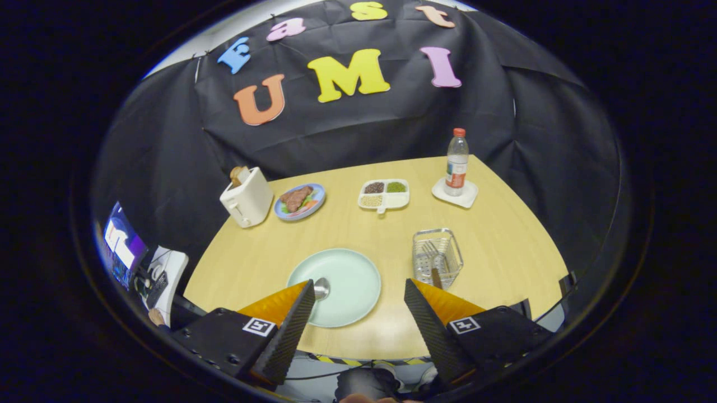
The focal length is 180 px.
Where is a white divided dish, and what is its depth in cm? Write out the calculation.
Position in the image: (384, 195)
Endpoints: (358, 196), (409, 196)
Size in the image = 409 - 358 = 51 px
Actual size: about 15.8 cm
Distance from the camera = focal length * actual size / size in the image = 180 * 15.8 / 51 = 55.8 cm
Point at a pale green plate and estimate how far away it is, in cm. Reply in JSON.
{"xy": [347, 280], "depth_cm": 33.7}
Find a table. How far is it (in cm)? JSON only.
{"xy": [504, 246], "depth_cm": 31.4}
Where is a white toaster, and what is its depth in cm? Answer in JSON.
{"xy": [247, 197], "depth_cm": 48.7}
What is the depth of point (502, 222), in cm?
37.4
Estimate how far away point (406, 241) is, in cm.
40.4
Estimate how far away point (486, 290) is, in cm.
24.7
